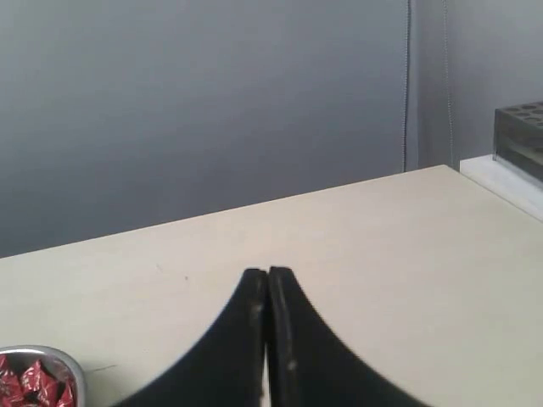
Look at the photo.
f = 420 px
### please estimate depth for the dark gridded block
0.611 metres

